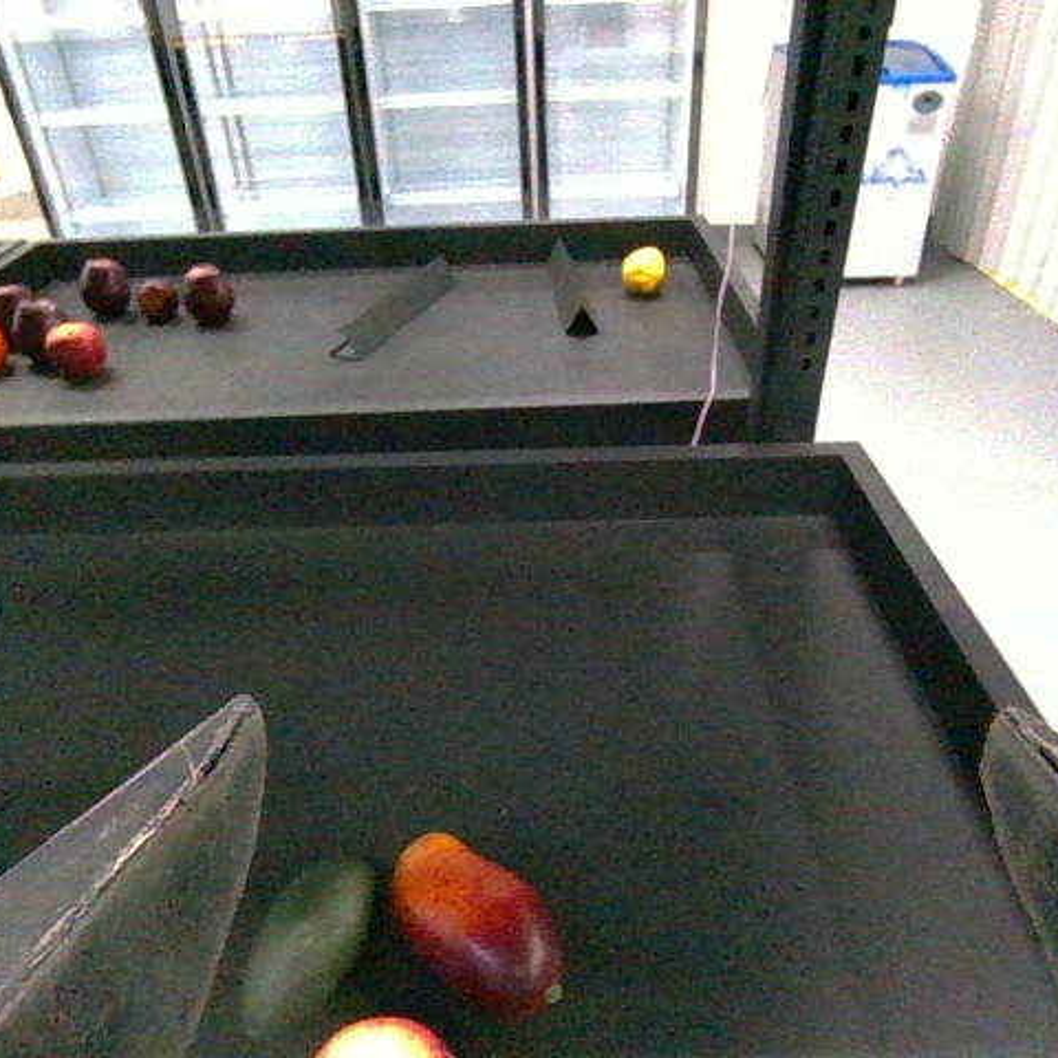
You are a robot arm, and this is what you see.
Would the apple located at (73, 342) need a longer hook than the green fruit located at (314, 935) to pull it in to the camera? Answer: yes
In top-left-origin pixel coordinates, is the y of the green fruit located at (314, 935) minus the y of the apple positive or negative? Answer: positive
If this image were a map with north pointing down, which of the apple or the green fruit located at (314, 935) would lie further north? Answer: the green fruit
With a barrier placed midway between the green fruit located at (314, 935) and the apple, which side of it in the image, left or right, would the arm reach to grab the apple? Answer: left
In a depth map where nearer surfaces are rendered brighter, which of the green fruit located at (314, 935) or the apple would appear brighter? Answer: the green fruit
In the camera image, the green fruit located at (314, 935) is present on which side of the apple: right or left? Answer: right
